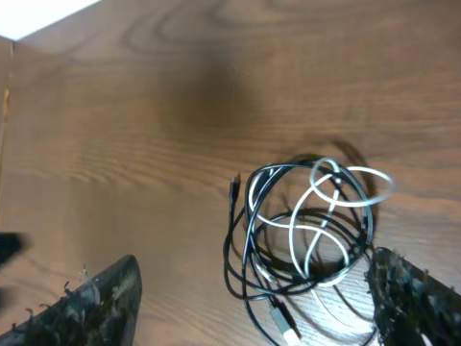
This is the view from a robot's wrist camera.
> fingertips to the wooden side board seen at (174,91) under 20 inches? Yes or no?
yes
